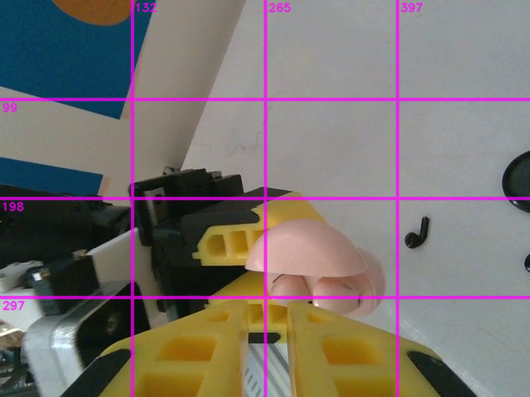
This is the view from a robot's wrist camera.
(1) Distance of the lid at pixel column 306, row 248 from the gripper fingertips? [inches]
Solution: 1.9 in
